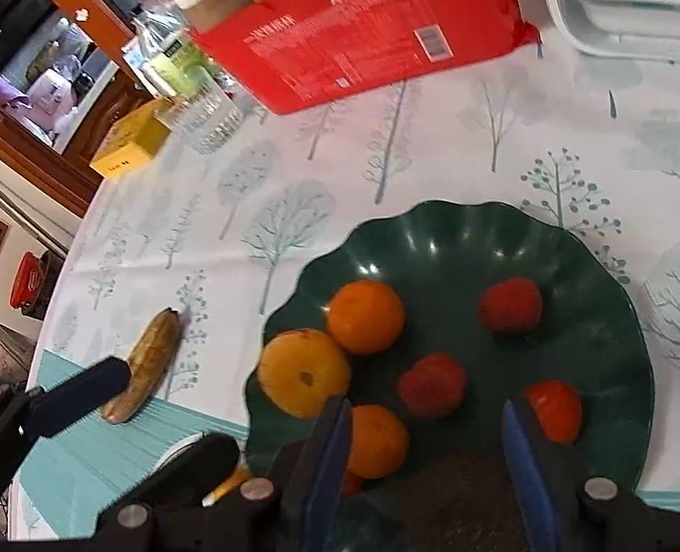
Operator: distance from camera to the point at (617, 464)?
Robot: 15.1 centimetres.
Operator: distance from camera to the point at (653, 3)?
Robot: 20.9 centimetres.
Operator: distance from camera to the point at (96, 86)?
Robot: 133.7 centimetres.
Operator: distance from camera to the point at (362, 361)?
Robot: 26.6 centimetres.
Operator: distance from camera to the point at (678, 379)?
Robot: 16.8 centimetres.
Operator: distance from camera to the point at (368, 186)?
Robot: 34.3 centimetres.
